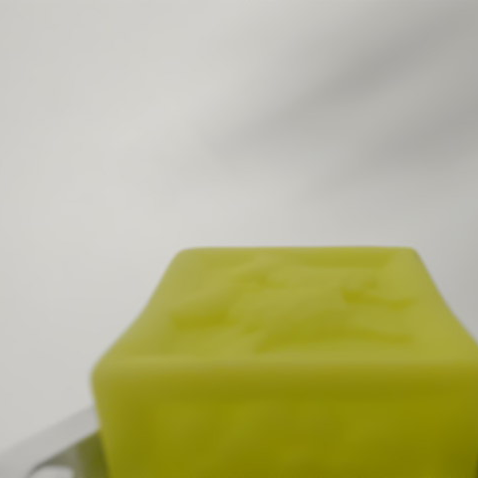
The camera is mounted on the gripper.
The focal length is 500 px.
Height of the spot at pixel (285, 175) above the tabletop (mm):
0
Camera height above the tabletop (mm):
348
